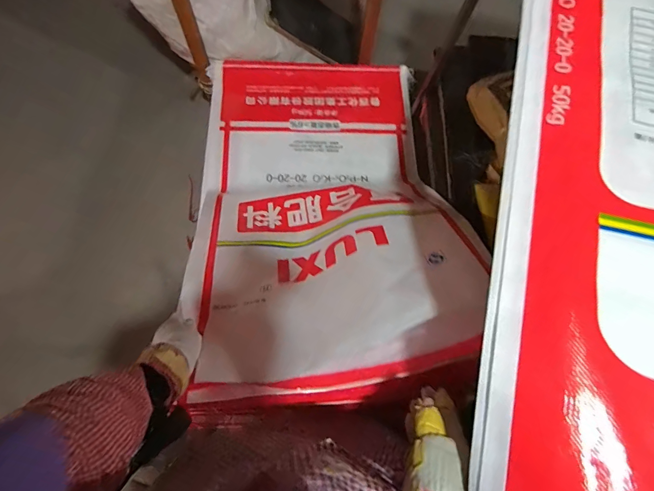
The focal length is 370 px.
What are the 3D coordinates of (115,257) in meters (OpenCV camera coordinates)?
(-0.655, 0.037, 1.132)

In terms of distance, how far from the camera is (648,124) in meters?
0.394

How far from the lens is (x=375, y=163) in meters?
1.018

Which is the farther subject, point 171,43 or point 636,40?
point 171,43

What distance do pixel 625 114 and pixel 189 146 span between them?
129.2 cm

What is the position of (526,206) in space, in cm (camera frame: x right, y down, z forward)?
(20.3, -4.0, 37.4)

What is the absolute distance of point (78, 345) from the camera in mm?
1073

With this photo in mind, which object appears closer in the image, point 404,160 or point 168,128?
point 404,160

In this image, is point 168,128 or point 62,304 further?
point 168,128

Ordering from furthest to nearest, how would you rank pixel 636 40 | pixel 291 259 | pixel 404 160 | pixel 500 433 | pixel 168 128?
pixel 168 128
pixel 404 160
pixel 291 259
pixel 636 40
pixel 500 433

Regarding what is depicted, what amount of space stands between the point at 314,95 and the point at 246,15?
28.5 cm

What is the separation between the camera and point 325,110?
107.3 centimetres

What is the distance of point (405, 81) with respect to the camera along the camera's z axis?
1.138m

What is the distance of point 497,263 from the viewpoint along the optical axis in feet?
1.215

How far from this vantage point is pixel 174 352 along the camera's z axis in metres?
0.482

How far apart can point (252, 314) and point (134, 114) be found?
1043mm

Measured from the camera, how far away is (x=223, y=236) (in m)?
0.758

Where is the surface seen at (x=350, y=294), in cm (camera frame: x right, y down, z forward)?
(3.9, 8.1, 61.2)

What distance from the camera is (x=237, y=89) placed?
3.458ft

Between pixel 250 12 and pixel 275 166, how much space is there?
459 millimetres

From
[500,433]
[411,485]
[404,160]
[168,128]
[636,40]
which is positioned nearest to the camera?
[500,433]

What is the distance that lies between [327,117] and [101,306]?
0.887 m

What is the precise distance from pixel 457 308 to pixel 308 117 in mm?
711
